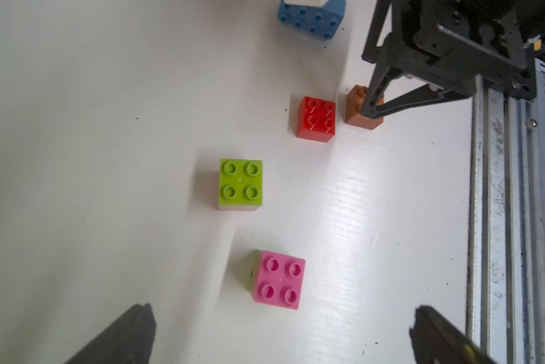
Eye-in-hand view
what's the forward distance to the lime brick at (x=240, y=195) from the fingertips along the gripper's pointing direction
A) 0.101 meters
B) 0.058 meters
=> A) 0.101 meters
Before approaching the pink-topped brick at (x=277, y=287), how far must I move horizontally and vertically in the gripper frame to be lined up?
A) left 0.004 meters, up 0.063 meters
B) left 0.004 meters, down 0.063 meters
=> B) left 0.004 meters, down 0.063 meters
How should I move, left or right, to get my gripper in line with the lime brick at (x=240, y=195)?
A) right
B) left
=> B) left
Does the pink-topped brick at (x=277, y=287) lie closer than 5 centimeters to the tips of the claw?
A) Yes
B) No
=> B) No
